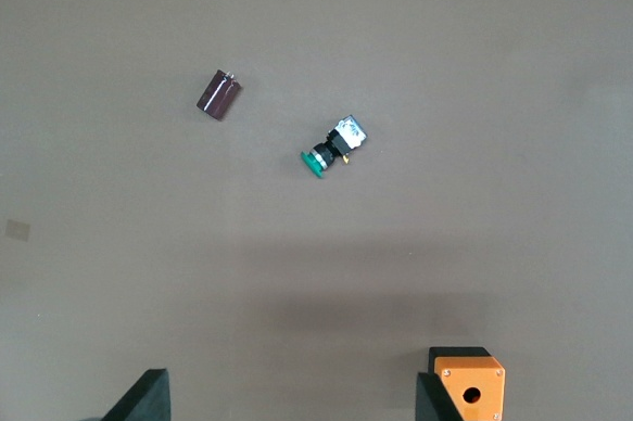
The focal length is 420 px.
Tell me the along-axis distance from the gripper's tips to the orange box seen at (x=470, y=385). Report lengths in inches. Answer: 12.8
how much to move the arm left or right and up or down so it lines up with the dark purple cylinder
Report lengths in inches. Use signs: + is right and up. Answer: (-4.3, 7.0)
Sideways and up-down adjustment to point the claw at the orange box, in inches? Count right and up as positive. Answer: (7.5, -6.7)
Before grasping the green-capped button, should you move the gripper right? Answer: yes
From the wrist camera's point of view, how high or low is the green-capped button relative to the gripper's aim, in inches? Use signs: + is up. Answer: 4.5
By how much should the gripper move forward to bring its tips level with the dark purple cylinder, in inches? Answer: 14.0
